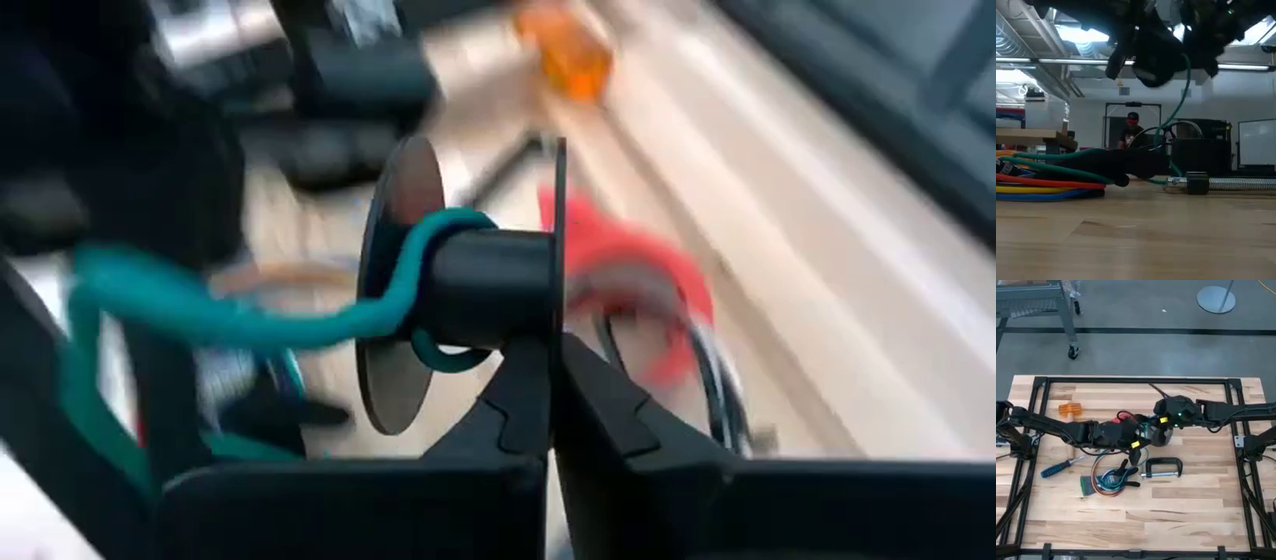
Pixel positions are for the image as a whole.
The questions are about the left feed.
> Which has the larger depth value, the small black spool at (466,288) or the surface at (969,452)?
the surface at (969,452)
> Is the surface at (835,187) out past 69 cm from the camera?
no
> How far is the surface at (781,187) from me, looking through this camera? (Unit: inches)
13.9 in
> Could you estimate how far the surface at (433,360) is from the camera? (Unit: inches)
4.7 in
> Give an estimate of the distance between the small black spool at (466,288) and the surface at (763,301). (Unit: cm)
26.2 cm
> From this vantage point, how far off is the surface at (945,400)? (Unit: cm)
26.5 cm
